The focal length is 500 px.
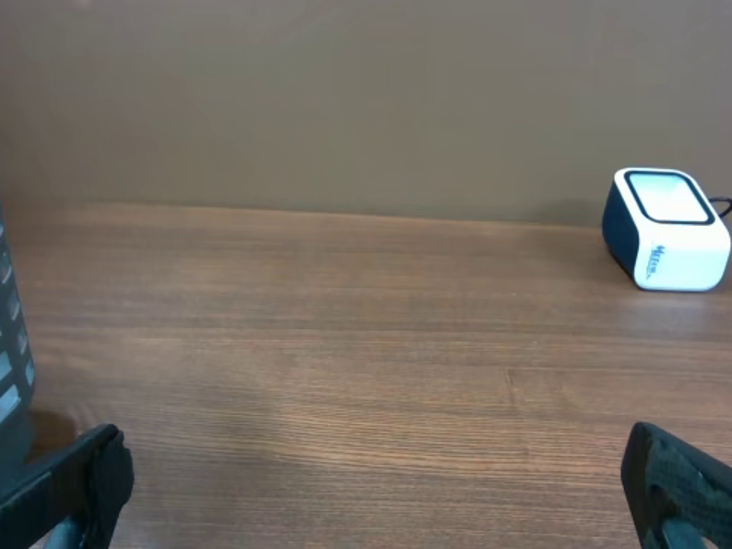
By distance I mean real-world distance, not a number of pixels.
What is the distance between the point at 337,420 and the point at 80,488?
26.0 centimetres

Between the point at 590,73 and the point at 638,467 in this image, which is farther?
the point at 590,73

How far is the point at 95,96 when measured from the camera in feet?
1.976

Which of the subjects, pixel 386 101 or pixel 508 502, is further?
pixel 386 101

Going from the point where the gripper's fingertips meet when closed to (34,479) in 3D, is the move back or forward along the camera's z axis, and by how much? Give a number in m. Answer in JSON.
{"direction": "back", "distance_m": 0.023}

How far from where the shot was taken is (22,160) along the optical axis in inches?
25.79

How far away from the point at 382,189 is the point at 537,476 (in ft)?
1.369

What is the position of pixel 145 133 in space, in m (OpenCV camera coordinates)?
(-0.274, -0.176, 0.620)

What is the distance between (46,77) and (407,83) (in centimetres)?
43.1

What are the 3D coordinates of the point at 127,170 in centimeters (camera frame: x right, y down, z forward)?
(-31.0, -13.6, 64.8)

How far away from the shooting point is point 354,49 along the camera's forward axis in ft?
1.803

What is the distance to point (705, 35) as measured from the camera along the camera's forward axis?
50.8 centimetres

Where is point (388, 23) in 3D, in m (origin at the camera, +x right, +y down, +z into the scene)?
(0.024, -0.271, 0.533)

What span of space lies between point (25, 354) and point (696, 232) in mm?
541

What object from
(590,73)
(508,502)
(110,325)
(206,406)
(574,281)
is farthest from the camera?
(590,73)

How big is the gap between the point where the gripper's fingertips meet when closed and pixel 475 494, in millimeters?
219

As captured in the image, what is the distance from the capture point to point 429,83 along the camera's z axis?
56.0cm

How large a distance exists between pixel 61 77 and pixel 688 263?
719 mm

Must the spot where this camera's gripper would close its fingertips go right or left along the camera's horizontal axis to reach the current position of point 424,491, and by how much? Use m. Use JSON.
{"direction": "right", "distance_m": 0.033}

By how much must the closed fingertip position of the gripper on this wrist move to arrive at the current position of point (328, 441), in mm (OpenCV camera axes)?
(-25, 73, 222)

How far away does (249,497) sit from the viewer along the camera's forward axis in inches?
11.05

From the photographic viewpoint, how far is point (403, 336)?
0.414 m

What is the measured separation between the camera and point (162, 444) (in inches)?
12.34

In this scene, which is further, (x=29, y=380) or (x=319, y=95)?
(x=319, y=95)

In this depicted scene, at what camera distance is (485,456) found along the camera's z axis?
307 mm

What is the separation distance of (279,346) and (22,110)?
1.627ft

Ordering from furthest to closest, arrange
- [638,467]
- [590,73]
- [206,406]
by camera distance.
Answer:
[590,73] > [206,406] > [638,467]
